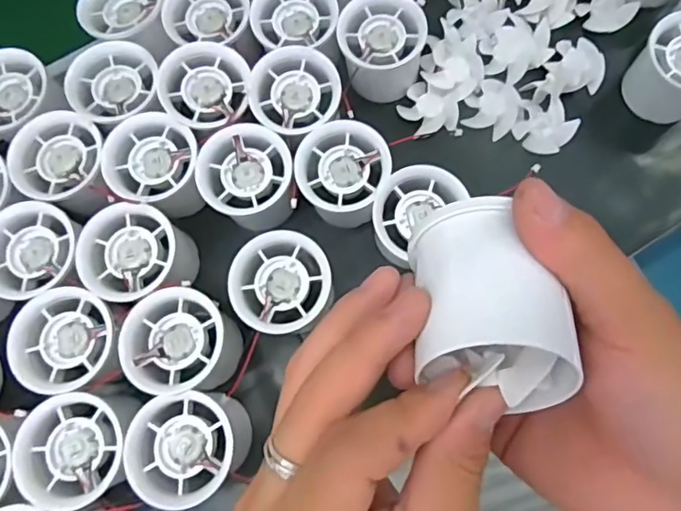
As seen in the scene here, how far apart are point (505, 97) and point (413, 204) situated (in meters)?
0.11

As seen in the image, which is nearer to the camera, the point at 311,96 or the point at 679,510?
the point at 679,510

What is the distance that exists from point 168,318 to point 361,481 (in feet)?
0.65

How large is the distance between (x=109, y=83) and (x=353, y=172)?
0.17 metres

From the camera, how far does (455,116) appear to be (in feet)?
1.22

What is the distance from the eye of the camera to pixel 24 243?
342mm

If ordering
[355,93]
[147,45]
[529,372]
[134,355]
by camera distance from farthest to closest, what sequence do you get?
[355,93]
[147,45]
[134,355]
[529,372]

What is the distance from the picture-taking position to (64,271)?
32.8 cm

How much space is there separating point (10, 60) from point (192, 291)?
0.19 m

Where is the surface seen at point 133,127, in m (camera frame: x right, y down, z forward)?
(-0.128, -0.080, 0.345)

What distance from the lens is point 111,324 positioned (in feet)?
1.05

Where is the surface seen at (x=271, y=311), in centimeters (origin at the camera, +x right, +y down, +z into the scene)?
(-3.9, 3.1, 31.9)

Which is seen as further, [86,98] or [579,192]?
[579,192]

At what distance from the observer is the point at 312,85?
34.2cm

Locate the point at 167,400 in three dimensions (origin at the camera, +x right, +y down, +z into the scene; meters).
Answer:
(-0.092, 0.077, 0.311)

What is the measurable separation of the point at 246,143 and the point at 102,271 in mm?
112

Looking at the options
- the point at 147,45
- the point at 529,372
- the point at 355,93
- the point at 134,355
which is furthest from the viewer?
the point at 355,93

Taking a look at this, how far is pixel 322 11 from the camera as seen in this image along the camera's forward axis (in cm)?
35.2

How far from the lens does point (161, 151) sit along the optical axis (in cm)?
34.4

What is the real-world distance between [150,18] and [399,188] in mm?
195

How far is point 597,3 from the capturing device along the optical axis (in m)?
0.38

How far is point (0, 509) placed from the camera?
305 mm

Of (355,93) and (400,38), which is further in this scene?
(355,93)
